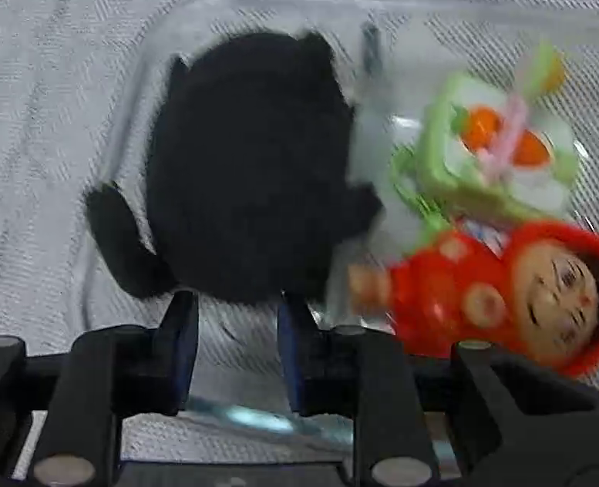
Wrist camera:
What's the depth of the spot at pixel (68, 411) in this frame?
about 7.0 centimeters
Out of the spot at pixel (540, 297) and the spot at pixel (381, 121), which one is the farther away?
the spot at pixel (381, 121)
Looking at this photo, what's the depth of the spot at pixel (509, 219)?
about 18.1 centimeters
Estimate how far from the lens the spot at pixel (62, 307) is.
about 22.2 centimeters
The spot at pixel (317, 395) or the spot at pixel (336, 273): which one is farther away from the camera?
the spot at pixel (336, 273)
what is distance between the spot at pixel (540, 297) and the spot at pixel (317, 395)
about 9.0 centimeters
